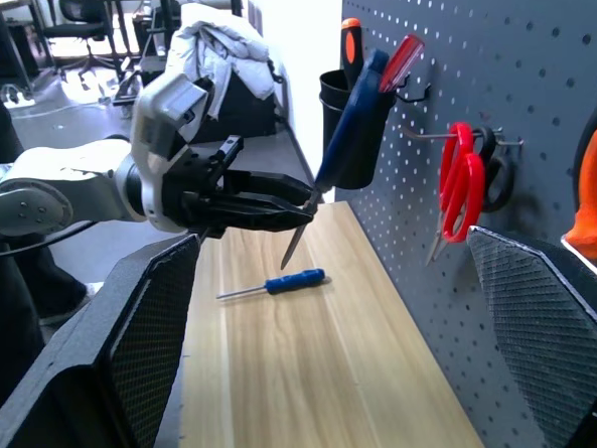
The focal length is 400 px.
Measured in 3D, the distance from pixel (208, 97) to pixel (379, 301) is 13.8 inches.
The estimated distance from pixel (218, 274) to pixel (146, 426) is 20.7 inches.
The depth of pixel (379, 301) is 20.9 inches.
